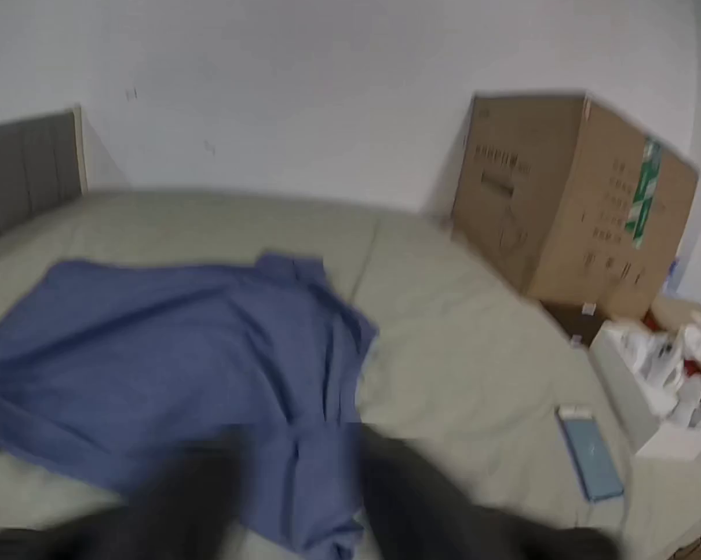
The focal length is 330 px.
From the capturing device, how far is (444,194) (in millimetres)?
1216

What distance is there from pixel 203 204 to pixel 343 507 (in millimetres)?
918

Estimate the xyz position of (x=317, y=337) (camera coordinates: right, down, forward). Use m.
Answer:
(-0.046, 0.083, 0.467)

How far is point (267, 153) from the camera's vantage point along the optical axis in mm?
1100

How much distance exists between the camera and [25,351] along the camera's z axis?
300mm

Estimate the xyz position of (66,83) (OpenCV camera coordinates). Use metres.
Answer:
(-1.109, -0.844, 0.829)

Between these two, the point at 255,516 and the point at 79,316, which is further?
the point at 79,316

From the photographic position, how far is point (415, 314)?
0.571 m

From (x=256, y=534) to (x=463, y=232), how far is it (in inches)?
41.27

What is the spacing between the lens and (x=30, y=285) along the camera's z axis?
0.421 metres

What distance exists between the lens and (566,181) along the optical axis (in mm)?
594

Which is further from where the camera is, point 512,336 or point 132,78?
point 132,78

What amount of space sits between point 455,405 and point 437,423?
0.044m

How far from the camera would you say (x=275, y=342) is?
0.443 meters

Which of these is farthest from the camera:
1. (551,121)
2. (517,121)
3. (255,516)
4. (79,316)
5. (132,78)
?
(132,78)

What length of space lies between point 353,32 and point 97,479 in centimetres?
127.9

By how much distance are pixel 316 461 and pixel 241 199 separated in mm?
887

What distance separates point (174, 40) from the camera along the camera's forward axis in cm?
85.0

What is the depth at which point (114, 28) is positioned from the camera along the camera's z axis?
773 mm

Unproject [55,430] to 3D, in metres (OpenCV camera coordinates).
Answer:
(-0.319, 0.168, 0.234)

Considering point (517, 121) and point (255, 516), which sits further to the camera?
point (517, 121)

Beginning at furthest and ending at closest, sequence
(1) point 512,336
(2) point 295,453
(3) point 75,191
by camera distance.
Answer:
(3) point 75,191 → (1) point 512,336 → (2) point 295,453

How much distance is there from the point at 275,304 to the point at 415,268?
35.5cm
